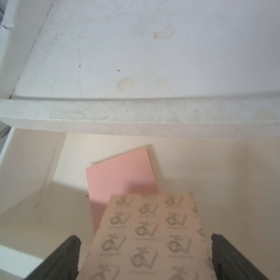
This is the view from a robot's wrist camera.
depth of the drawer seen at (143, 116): 4 inches.
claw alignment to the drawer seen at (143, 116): 0 inches left, 2 inches up.
